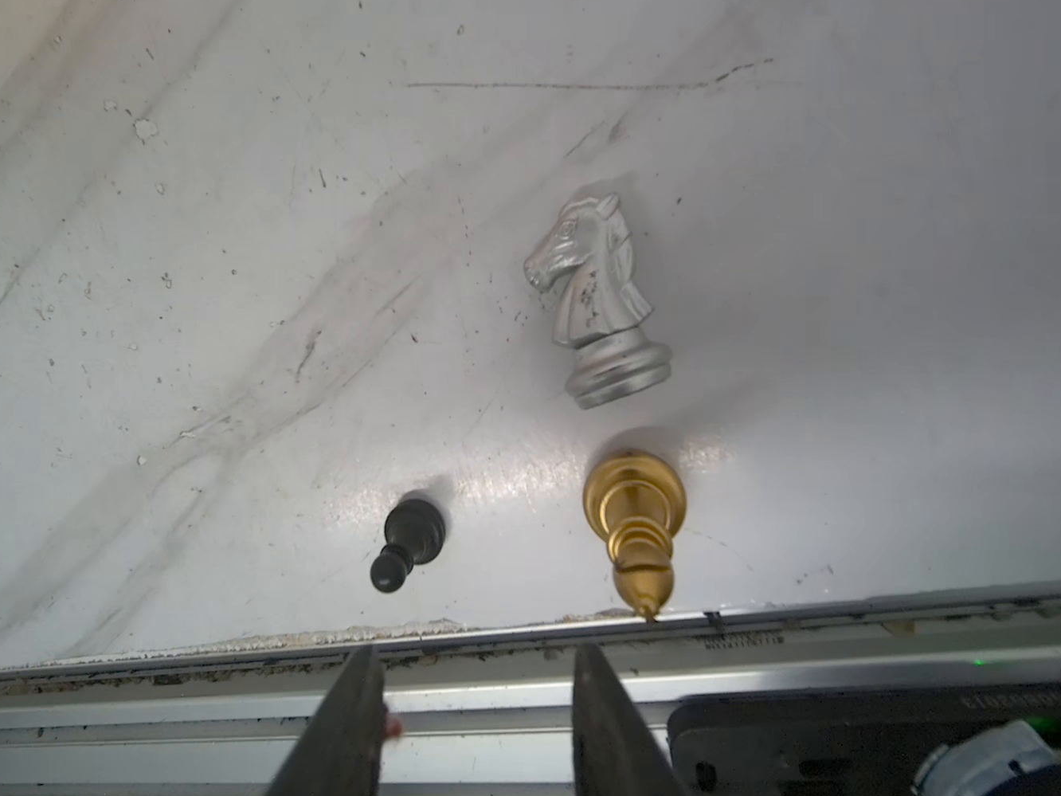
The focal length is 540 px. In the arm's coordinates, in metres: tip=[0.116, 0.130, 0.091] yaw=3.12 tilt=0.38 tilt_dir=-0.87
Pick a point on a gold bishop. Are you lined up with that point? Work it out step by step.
Gold bishop: pixel (636, 529)
Spot straight below the gripper: (545, 485)
Offset right in the picture ≈ 0.027 m
Offset up in the picture ≈ 0.006 m (measured parallel to the ground, though from here the point appears below the landing spot)
Picture right, in the arm's axes = (cos(yaw), sin(yaw)) = (cos(3.12), sin(3.12)) = (-1.000, 0.022)
Picture up, in the arm's axes = (-sin(yaw), cos(yaw)) = (-0.022, -1.000)
Move = offset right * picture right + offset up * picture up = 0.027 * (-1.000, 0.022) + 0.006 * (-0.022, -1.000) = (-0.027, -0.005) m
New position = tip + move = (0.116, 0.130) + (-0.027, -0.005) = (0.089, 0.125) m
Length of the move = sqrt((-0.027)^2 + (-0.005)^2) = 0.027 m
Lined up (within 0.02 m)? 0.027 >= 0.02, so no
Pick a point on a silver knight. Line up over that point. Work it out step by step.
Silver knight: pixel (600, 302)
Spot straight below the gripper: (545, 485)
Offset right in the picture ≈ 0.015 m
Offset up in the picture ≈ 0.056 m
Picture right, in the arm's axes = (cos(yaw), sin(yaw)) = (cos(3.12), sin(3.12)) = (-1.000, 0.022)
Picture up, in the arm's axes = (-sin(yaw), cos(yaw)) = (-0.022, -1.000)
Move = offset right * picture right + offset up * picture up = 0.015 * (-1.000, 0.022) + 0.056 * (-0.022, -1.000) = (-0.016, -0.056) m
New position = tip + move = (0.116, 0.130) + (-0.016, -0.056) = (0.100, 0.074) m
Length of the move = sqrt((-0.016)^2 + (-0.056)^2) = 0.058 m
Lined up before the move (within 0.02 m)? 0.058 >= 0.02, so no
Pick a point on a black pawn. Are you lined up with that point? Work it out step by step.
Black pawn: pixel (409, 541)
Spot straight below the gripper: (545, 485)
Offset right in the picture ≈ -0.042 m
Offset up in the picture ≈ -0.017 m
Picture right, in the arm's axes = (cos(yaw), sin(yaw)) = (cos(3.12), sin(3.12)) = (-1.000, 0.022)
Picture up, in the arm's axes = (-sin(yaw), cos(yaw)) = (-0.022, -1.000)
Move = offset right * picture right + offset up * picture up = -0.042 * (-1.000, 0.022) + (-0.017) * (-0.022, -1.000) = (0.042, 0.016) m
New position = tip + move = (0.116, 0.130) + (0.042, 0.016) = (0.158, 0.146) m
Length of the move = sqrt(0.042^2 + 0.016^2) = 0.045 m
Lined up (within 0.02 m)? 0.045 >= 0.02, so no
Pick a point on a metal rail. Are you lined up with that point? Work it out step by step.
Metal rail: pixel (64, 706)
Spot straight below the gripper: (545, 485)
Offset right in the picture ≈ -0.222 m
Offset up in the picture ≈ -0.129 m
Picture right, in the arm's axes = (cos(yaw), sin(yaw)) = (cos(3.12), sin(3.12)) = (-1.000, 0.022)
Picture up, in the arm's axes = (-sin(yaw), cos(yaw)) = (-0.022, -1.000)
Move = offset right * picture right + offset up * picture up = -0.222 * (-1.000, 0.022) + (-0.129) * (-0.022, -1.000) = (0.225, 0.124) m
New position = tip + move = (0.116, 0.130) + (0.225, 0.124) = (0.341, 0.254) m
Length of the move = sqrt(0.225^2 + 0.124^2) = 0.257 m
Lined up (within 0.02 m)? 0.257 >= 0.02, so no
